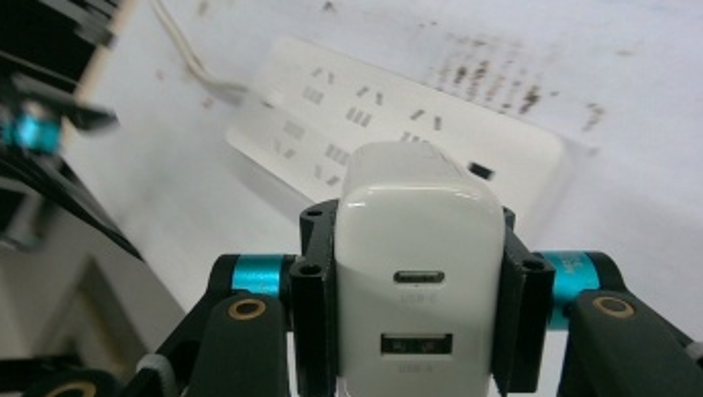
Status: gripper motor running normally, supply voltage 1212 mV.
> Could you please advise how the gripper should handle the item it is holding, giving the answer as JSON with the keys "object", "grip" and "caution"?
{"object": "white USB charger", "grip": "hold it firmly by its two opposite sides", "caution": "avoid squeezing too hard and keep the jaws clear of the ports"}
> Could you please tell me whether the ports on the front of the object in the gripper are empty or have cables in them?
Empty, no cables plugged in
> Taking depth into account, what's the distance between the charger seen at (416, 279) and the power strip seen at (373, 127), in inches? Just the number.
6.9
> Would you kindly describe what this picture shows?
A black robotic gripper with bright blue bands holds a white USB charger above a white power strip lying on a pale, marked surface.
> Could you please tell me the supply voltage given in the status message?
The supply voltage is 1212 mV.
